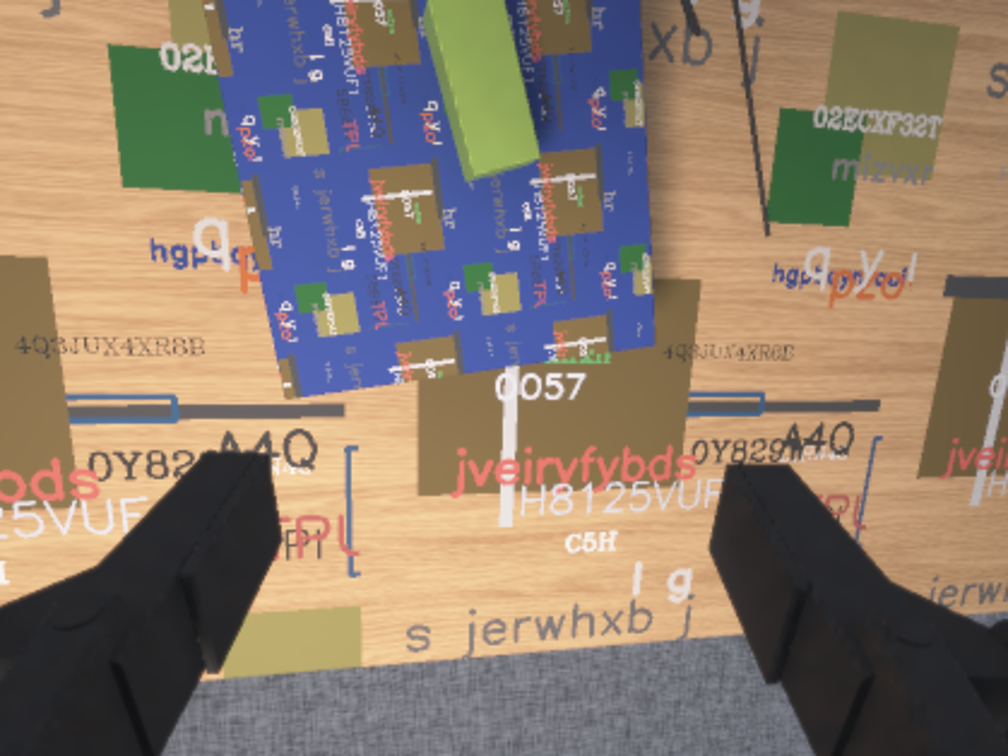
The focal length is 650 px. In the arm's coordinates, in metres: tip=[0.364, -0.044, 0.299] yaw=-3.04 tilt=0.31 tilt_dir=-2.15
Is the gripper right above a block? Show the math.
Block: pixel (482, 80)
Spot straight below the gripper: (409, 340)
Gap right in the image ≈ 0.028 m
Gap up in the image ≈ 0.105 m
Image right, in the arm's axes = (cos(yaw), sin(yaw)) = (cos(-3.04), sin(-3.04)) = (-0.995, -0.101)
Image up, in the arm's axes = (-sin(yaw), cos(yaw)) = (0.101, -0.995)
Move = gap right * image right + gap up * image up = 0.028 * (-0.995, -0.101) + 0.105 * (0.101, -0.995) = (-0.017, -0.107) m
New position = tip + move = (0.364, -0.044) + (-0.017, -0.107) = (0.347, -0.151) m
Distance to move = sqrt((-0.017)^2 + (-0.107)^2) = 0.108 m
Lined up (within 0.02 m)? 0.108 >= 0.02, so no
